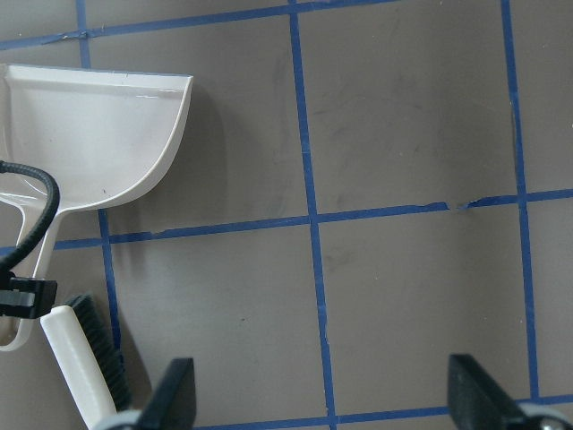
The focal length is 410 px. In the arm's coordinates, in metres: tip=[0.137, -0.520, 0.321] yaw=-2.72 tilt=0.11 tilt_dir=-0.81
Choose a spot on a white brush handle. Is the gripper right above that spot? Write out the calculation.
White brush handle: pixel (60, 324)
Where the gripper would land: (310, 268)
Gap right in the image ≈ -0.264 m
Gap up in the image ≈ -0.048 m
Image right, in the arm's axes = (cos(yaw), sin(yaw)) = (cos(-2.72), sin(-2.72)) = (-0.912, -0.409)
Image up, in the arm's axes = (-sin(yaw), cos(yaw)) = (0.409, -0.912)
Move = gap right · image right + gap up · image up = -0.264 · (-0.912, -0.409) + (-0.048) · (0.409, -0.912) = (0.221, 0.152) m
New position = tip + move = (0.137, -0.520) + (0.221, 0.152) = (0.358, -0.368) m
Distance to move = √(0.221² + 0.152²) = 0.268 m
Lined up (within 0.02 m)? 0.268 ≥ 0.02, so no
